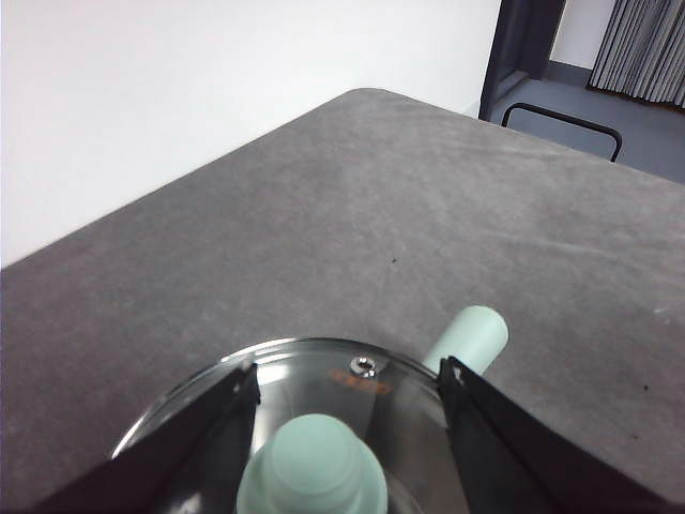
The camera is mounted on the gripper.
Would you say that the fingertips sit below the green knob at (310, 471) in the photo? No.
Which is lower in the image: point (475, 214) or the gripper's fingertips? In the image, the gripper's fingertips appear lower than point (475, 214).
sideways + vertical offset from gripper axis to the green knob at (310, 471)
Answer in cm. To center the green knob at (310, 471) on the tool axis, the gripper moves 1.3 centimeters to the left and 4.0 centimeters down.
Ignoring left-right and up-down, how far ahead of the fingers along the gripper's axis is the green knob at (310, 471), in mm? The gripper's remaining advance to be level with the green knob at (310, 471) is 9 millimeters.
